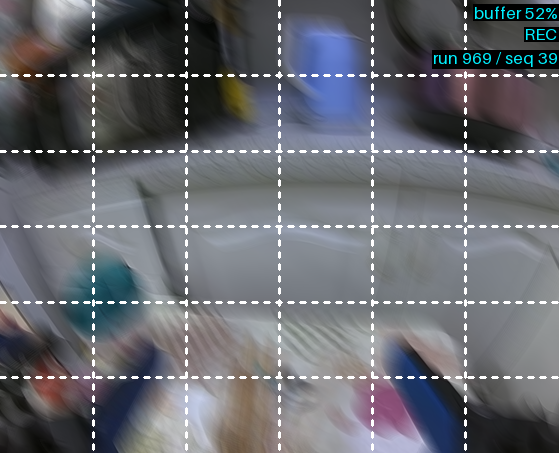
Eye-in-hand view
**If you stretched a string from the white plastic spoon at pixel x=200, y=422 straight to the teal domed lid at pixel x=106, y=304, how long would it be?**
8.7 inches

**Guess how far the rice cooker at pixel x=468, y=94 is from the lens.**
14.6 inches

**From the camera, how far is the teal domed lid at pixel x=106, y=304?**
13.1 inches

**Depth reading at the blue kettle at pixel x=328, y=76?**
20.4 inches

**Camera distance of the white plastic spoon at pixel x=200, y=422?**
10.1 inches

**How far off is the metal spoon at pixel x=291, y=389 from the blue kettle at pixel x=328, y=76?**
23.0 inches

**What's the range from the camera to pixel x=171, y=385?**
12.1 inches

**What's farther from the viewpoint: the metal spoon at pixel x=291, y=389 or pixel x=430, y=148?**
Pixel x=430, y=148

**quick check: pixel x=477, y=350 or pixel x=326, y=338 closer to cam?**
Pixel x=326, y=338

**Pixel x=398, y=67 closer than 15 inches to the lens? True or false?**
False

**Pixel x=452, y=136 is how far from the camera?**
17.7 inches

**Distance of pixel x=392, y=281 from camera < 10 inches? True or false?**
False

